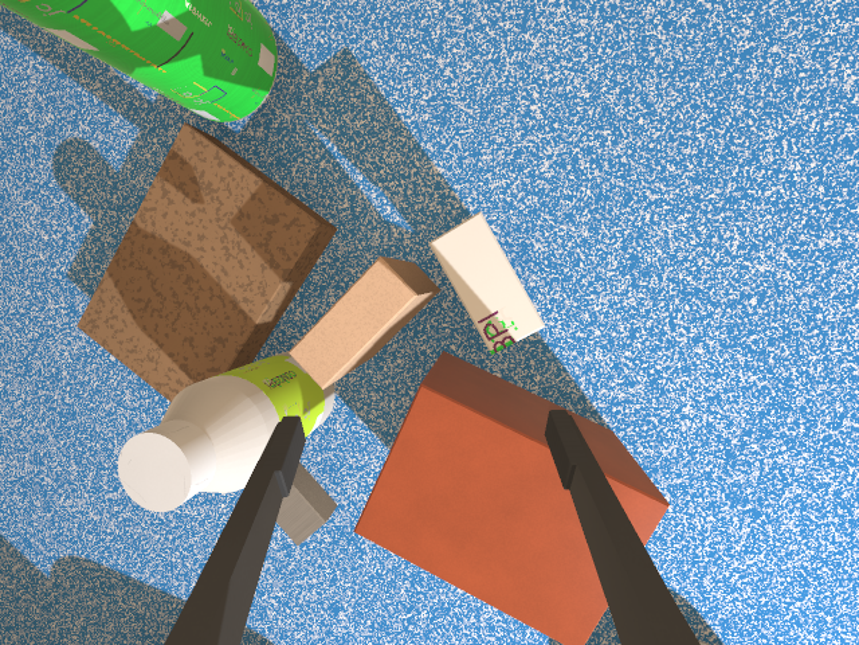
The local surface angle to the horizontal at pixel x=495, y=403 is 90°.
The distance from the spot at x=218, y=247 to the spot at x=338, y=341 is 4.2 in.
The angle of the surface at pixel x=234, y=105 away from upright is 0°.
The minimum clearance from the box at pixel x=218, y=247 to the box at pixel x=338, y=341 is 1.5 in.
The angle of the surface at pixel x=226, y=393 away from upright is 30°.
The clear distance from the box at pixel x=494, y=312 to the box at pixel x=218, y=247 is 2.6 in.
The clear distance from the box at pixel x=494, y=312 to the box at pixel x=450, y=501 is 0.9 in.
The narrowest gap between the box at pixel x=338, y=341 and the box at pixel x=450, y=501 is 1.0 in.
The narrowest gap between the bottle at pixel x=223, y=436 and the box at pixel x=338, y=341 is 1.0 in.
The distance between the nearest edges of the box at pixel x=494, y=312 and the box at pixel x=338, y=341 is 0.5 in.
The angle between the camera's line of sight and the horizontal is 79°.
